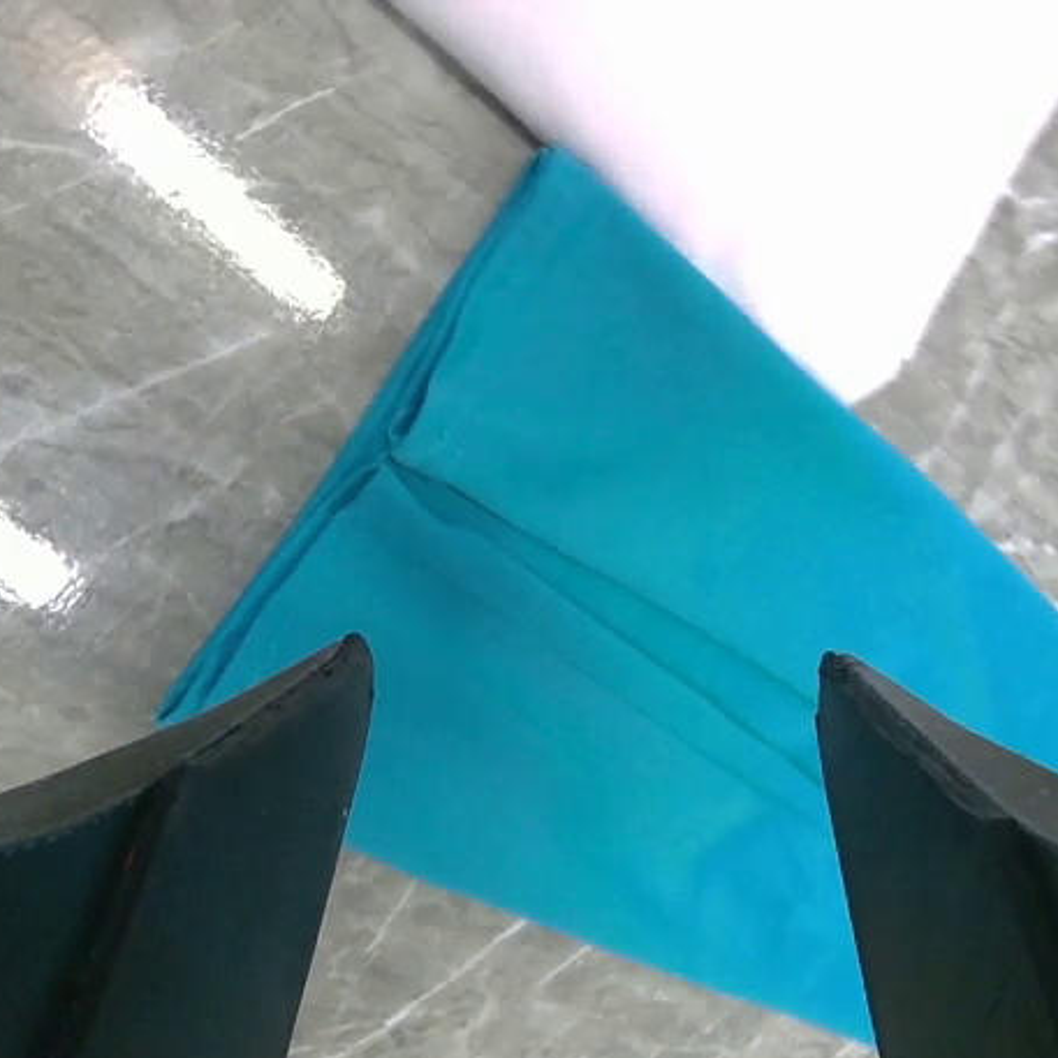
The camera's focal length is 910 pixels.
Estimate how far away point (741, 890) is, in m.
0.38
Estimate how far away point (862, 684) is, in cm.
12.7
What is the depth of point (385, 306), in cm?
27.1
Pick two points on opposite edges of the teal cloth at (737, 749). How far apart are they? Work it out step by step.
True span ~ 22.5 cm
Edge pixels: (603, 945), (922, 479)
Span in pixels = sqrt((922 - 603)**2 + (945 - 479)**2) = 565 px
